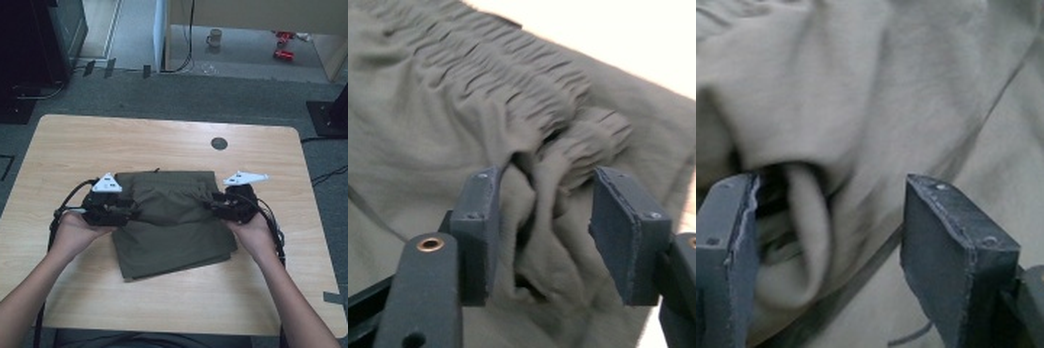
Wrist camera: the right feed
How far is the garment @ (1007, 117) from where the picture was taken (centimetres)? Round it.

It's about 20 centimetres away.

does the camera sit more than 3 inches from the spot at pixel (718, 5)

Yes

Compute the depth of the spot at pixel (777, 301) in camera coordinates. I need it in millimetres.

Roughly 101 millimetres from the viewpoint.

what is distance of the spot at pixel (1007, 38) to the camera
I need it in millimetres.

222 millimetres or so.

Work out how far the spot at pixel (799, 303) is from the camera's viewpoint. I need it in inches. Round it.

I'd say 4 inches.

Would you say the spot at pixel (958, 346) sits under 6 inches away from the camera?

Yes

